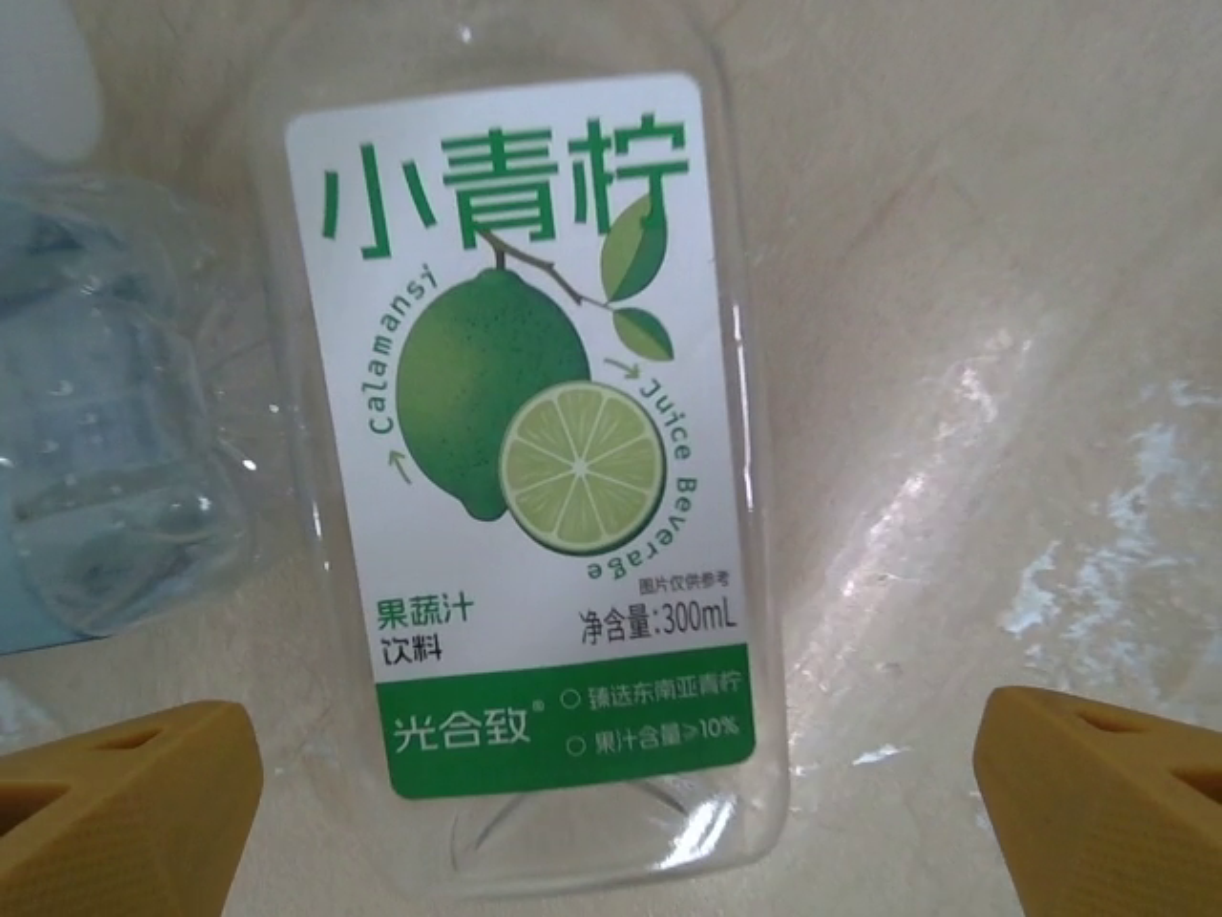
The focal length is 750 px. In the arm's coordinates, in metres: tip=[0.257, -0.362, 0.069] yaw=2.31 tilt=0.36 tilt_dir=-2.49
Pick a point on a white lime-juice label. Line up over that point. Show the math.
White lime-juice label: at (510, 262)
Where the gripper would land: (607, 696)
Error right in the picture ≈ -0.013 m
Error up in the picture ≈ 0.059 m
Picture right, in the arm's axes = (cos(yaw), sin(yaw)) = (cos(2.31), sin(2.31)) = (-0.674, 0.739)
Picture up, in the arm's axes = (-sin(yaw), cos(yaw)) = (-0.739, -0.674)
Move = error right × picture right + error up × picture up = -0.013 × (-0.674, 0.739) + 0.059 × (-0.739, -0.674) = (-0.035, -0.049) m
Goal = tip + move = (0.257, -0.362) + (-0.035, -0.049) = (0.222, -0.411) m
Distance to move = √((-0.035)² + (-0.049)²) = 0.060 m
Lined up before moving (within 0.02 m)? 0.060 ≥ 0.02, so no
